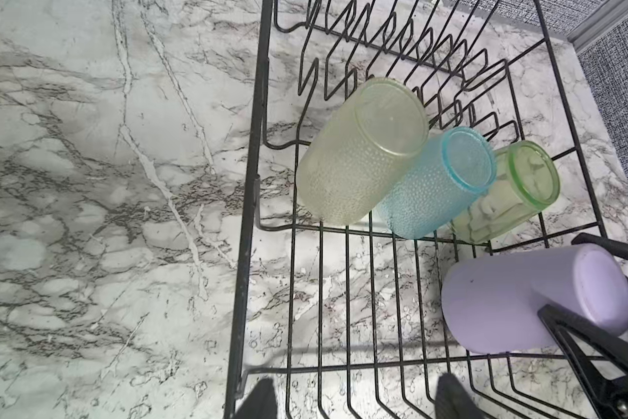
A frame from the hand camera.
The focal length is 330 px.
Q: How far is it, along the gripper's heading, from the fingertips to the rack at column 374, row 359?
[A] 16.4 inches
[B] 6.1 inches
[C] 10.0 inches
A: [B]
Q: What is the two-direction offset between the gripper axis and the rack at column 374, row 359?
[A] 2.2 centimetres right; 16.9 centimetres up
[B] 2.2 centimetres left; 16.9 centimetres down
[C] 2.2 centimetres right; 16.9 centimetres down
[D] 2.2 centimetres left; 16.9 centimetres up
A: [C]
